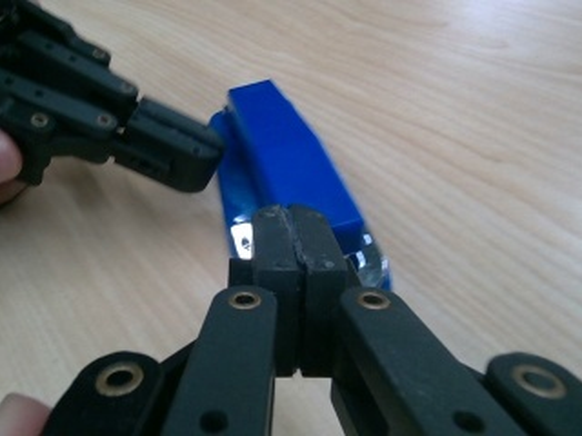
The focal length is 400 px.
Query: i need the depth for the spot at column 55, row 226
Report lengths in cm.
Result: 18.9 centimetres.
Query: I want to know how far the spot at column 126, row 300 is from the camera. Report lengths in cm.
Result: 16.3 centimetres.
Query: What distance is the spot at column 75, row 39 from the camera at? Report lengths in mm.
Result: 157 millimetres.
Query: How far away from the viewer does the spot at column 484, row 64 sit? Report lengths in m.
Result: 0.248 metres.
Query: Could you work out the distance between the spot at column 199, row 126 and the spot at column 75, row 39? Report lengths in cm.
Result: 6.3 centimetres.
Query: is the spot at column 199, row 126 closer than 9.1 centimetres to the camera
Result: No.
